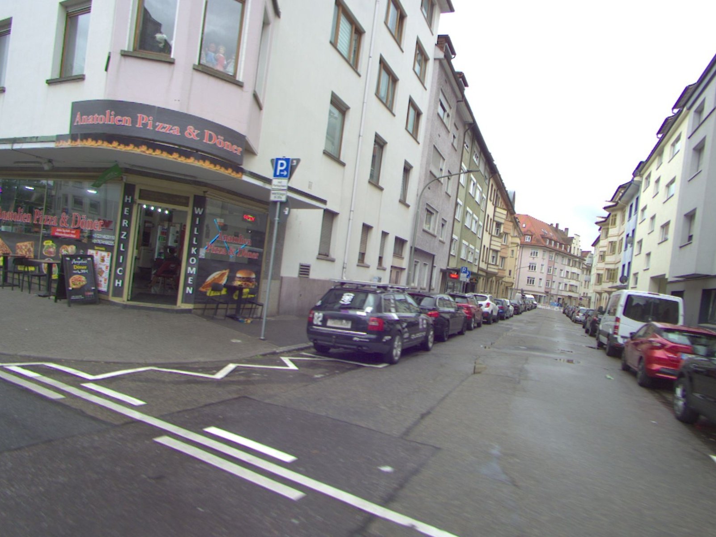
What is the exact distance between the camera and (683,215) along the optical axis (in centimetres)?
2225

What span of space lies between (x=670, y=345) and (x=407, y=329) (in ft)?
18.6

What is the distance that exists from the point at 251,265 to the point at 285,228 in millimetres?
1661

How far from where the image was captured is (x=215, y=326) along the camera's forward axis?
947 centimetres

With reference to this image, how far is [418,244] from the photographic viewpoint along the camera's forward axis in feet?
78.6

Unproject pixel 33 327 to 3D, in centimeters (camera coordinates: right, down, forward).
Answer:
(-537, 94, 749)

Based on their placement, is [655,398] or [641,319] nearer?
[655,398]

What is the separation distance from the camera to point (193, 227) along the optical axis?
10102mm

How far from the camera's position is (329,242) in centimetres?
1576

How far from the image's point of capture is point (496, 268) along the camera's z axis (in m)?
51.6

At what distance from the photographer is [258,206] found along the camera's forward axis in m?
11.6

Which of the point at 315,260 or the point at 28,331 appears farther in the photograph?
the point at 315,260

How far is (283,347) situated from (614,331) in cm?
1158

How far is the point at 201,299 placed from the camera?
1026 cm

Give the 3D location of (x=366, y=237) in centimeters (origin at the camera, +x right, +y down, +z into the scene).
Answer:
(38, -124, 1877)

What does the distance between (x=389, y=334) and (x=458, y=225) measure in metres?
26.8

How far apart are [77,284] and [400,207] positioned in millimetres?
14786

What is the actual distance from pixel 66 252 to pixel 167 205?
2.87 metres

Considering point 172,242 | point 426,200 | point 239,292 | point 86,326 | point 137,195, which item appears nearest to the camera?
point 86,326

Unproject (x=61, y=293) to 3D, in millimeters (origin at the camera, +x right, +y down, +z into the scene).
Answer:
(-6364, 533, 9704)

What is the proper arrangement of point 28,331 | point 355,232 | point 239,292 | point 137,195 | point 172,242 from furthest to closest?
1. point 355,232
2. point 172,242
3. point 239,292
4. point 137,195
5. point 28,331

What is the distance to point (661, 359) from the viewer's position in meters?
9.19

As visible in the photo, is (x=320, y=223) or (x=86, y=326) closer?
(x=86, y=326)
